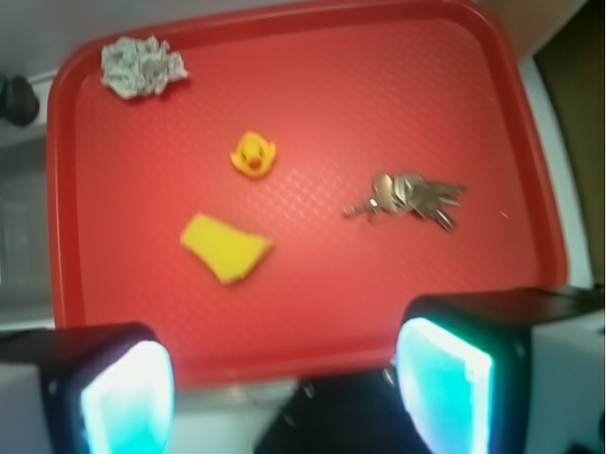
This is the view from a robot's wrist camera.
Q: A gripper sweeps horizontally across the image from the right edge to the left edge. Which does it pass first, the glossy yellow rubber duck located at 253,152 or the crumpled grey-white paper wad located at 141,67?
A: The glossy yellow rubber duck
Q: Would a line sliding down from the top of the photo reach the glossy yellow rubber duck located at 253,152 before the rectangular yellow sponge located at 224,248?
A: Yes
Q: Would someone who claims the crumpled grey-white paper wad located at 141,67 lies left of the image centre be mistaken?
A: No
